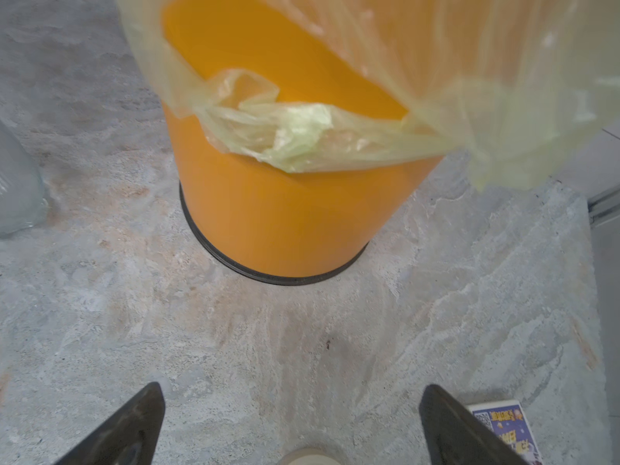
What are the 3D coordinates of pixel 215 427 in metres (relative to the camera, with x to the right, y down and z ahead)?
(-0.076, 0.146, 0.197)

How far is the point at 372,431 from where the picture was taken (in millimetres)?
226

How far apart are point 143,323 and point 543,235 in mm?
521

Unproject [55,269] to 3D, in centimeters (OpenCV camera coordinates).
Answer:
(-22.9, 3.0, 21.8)

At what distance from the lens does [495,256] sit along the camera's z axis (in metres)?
0.36

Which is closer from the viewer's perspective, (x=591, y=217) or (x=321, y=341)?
(x=321, y=341)

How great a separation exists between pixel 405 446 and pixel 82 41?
600 millimetres

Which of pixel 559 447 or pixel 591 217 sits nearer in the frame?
pixel 559 447

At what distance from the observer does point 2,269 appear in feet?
0.68

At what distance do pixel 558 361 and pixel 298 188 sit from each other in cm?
36.7

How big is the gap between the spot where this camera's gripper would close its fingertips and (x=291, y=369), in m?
0.15

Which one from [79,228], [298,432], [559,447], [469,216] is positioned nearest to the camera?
[298,432]

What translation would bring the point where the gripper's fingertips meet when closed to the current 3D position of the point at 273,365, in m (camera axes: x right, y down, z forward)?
(-0.028, 0.057, 0.137)

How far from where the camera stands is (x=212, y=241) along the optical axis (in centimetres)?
24.7

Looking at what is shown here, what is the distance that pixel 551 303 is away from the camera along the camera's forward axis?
1.131 feet

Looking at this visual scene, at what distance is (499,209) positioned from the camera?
40.4cm

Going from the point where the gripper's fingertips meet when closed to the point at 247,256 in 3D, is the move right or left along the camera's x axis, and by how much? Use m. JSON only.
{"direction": "left", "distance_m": 0.051}

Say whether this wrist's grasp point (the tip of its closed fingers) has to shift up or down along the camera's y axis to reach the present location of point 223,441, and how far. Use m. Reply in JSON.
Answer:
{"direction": "down", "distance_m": 0.098}

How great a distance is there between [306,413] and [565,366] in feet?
0.99

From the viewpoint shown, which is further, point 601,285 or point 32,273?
point 601,285

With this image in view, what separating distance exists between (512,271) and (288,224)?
332mm

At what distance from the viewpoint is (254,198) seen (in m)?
0.16

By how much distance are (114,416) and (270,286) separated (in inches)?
7.58

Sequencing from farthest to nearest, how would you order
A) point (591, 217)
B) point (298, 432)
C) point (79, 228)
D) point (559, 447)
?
point (591, 217) > point (559, 447) > point (79, 228) > point (298, 432)

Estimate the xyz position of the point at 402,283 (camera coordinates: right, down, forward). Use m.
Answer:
(0.103, 0.055, 0.303)

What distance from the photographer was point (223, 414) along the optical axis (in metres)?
0.20

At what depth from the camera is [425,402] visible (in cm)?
9.2
